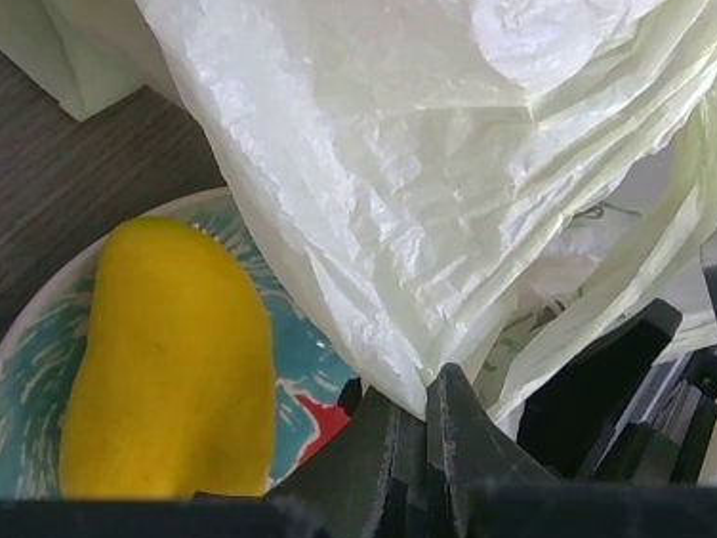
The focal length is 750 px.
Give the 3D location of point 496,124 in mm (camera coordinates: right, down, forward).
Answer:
(25, -26, 135)

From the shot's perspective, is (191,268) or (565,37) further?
(191,268)

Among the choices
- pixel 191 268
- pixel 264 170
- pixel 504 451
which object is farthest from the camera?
pixel 191 268

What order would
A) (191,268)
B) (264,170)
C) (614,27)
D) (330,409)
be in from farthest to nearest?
(330,409) → (191,268) → (614,27) → (264,170)

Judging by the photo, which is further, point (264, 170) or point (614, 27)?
point (614, 27)

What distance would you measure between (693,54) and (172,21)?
0.335 feet

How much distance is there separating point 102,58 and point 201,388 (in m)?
0.117

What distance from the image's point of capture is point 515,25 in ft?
0.429

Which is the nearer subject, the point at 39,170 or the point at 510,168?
the point at 510,168

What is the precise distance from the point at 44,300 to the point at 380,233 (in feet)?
0.471

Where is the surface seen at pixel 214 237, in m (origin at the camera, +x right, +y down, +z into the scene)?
(-0.050, -0.011, 0.272)

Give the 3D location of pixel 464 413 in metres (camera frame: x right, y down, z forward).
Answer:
(0.016, 0.021, 0.109)

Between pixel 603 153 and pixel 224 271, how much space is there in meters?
0.138

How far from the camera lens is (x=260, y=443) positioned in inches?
9.53

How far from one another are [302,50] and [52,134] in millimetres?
162

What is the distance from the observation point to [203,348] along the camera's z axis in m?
0.221

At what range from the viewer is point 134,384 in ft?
0.695

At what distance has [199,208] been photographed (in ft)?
0.867

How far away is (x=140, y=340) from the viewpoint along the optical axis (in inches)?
8.44

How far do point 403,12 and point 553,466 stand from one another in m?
0.158

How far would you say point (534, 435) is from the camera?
23.4 centimetres

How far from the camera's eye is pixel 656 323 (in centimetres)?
21.1

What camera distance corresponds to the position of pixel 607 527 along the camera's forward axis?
0.032 m
